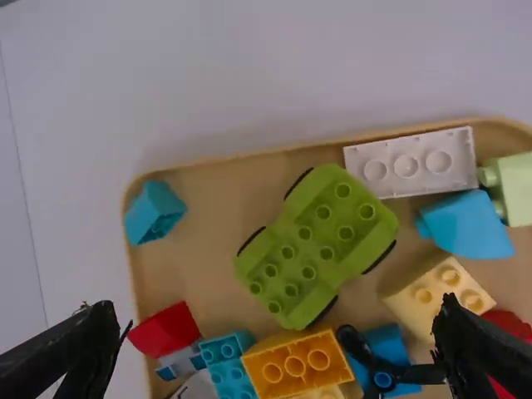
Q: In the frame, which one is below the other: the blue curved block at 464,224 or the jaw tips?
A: the jaw tips
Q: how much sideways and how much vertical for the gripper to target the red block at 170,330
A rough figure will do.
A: 7cm left, then 11cm down
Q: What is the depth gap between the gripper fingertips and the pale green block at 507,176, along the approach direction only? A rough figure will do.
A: 7cm
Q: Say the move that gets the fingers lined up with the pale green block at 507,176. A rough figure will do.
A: 11cm right, then 2cm up
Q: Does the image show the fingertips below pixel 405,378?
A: no
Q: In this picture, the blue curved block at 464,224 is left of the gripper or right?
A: right
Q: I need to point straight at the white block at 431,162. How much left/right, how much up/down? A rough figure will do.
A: 8cm right, then 2cm up
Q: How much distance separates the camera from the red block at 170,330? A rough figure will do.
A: 22cm
